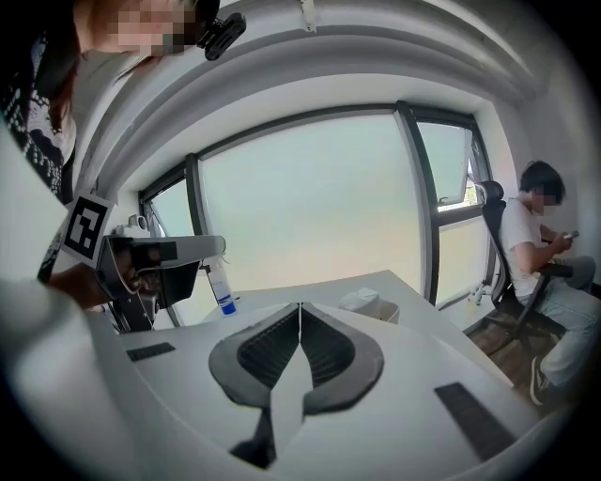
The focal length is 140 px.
### Please verify whether the lens is less than 46 cm from the spot at [189, 141]. Write 1 for yes and 0 for no.
0

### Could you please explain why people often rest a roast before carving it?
Resting lets the juices settle back through the meat, so less is lost when it is carved.

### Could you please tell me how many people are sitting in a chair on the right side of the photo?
There is one person sitting in a chair on the right.

### What's the range from the camera to the spot at [260, 187] in cm?
approx. 94.8 cm

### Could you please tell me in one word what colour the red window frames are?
Black

### Compare the depth of the spot at [258, 271] and the container @ [371, 305]; which is closer to the camera?
the container @ [371, 305]

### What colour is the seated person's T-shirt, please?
White

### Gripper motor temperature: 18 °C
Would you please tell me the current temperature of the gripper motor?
The gripper motor temperature is 18 °C.

